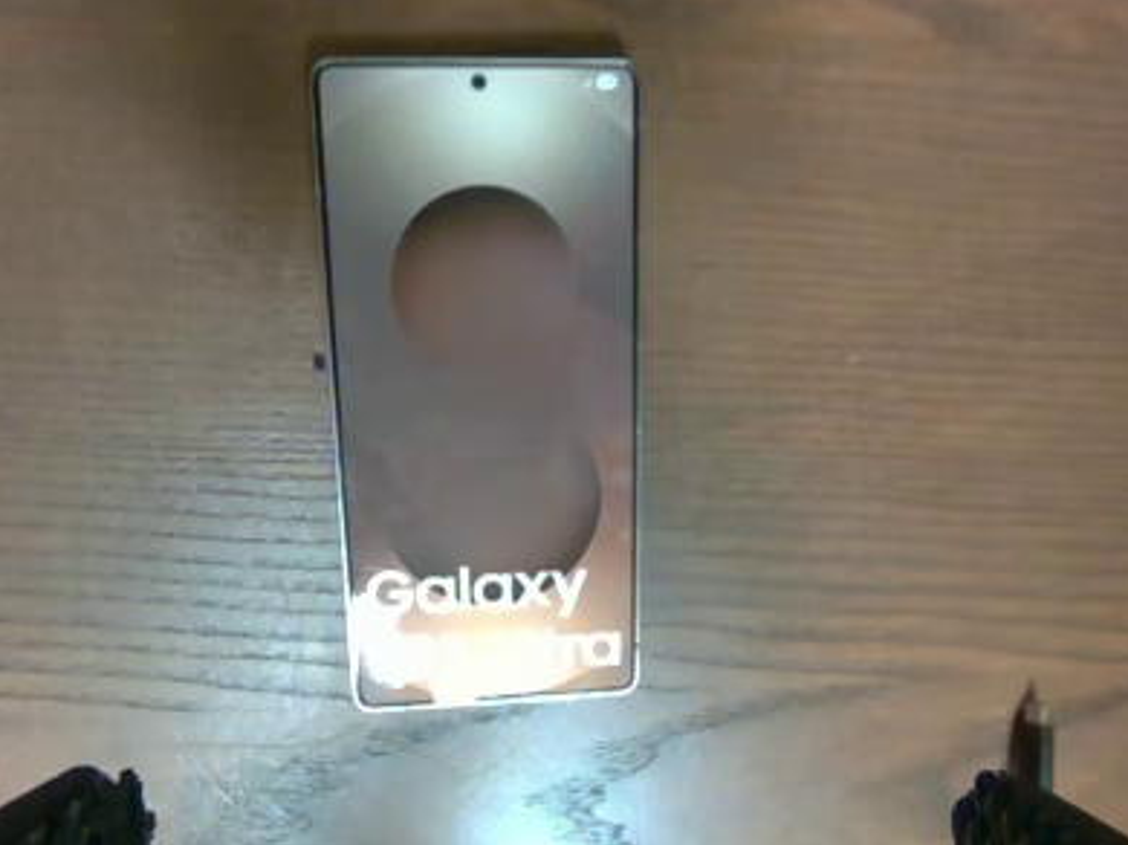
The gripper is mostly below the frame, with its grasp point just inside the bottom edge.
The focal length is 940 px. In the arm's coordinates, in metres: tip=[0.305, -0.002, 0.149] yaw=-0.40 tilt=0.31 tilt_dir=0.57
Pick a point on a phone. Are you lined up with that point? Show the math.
Phone: pixel (481, 380)
Where the gripper would land: (444, 505)
Gap right in the picture ~ 0.010 m
Gap up in the picture ~ 0.031 m
Picture right, in the arm's axes = (cos(yaw), sin(yaw)) = (cos(-0.40), sin(-0.40)) = (0.921, -0.389)
Picture up, in the arm's axes = (-sin(yaw), cos(yaw)) = (0.389, 0.921)
Move = gap right * picture right + gap up * picture up = 0.010 * (0.921, -0.389) + 0.031 * (0.389, 0.921) = (0.021, 0.025) m
Target = tip + move = (0.305, -0.002) + (0.021, 0.025) = (0.326, 0.023) m
Distance to move = sqrt(0.021**2 + 0.025**2) = 0.033 m
Lined up (within 0.02 m)? 0.033 >= 0.02, so no
